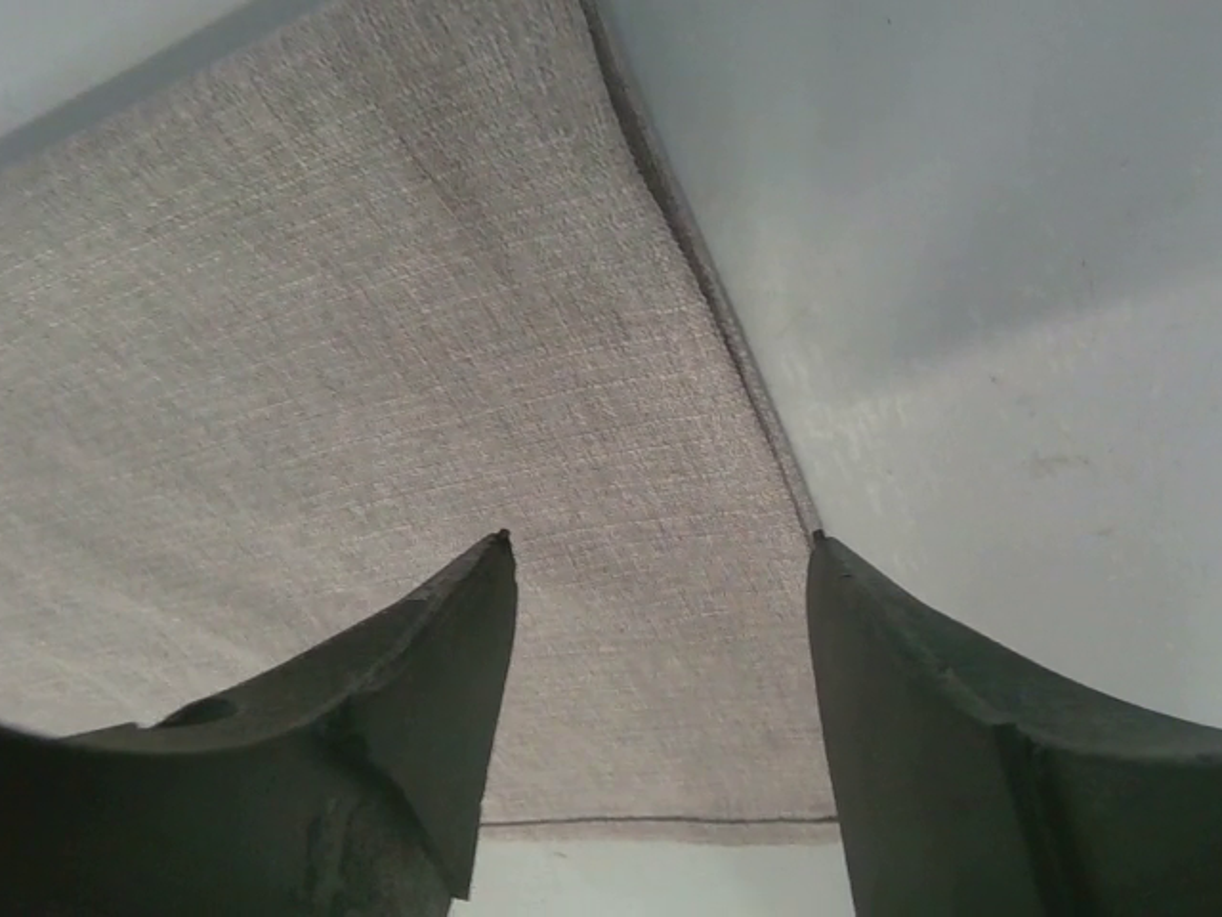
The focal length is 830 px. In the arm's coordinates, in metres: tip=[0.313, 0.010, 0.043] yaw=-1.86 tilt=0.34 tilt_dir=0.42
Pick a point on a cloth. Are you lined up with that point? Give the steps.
Cloth: pixel (298, 335)
Going straight down, the gripper lands at: (695, 446)
Offset right in the picture ≈ -0.089 m
Offset up in the picture ≈ 0.016 m
Picture right, in the arm's axes = (cos(yaw), sin(yaw)) = (cos(-1.86), sin(-1.86)) = (-0.285, -0.958)
Picture up, in the arm's axes = (-sin(yaw), cos(yaw)) = (0.958, -0.285)
Move = offset right * picture right + offset up * picture up = -0.089 * (-0.285, -0.958) + 0.016 * (0.958, -0.285) = (0.041, 0.081) m
New position = tip + move = (0.313, 0.010) + (0.041, 0.081) = (0.354, 0.091) m
Distance to move = sqrt(0.041^2 + 0.081^2) = 0.091 m
Lined up (within 0.02 m)? 0.091 >= 0.02, so no
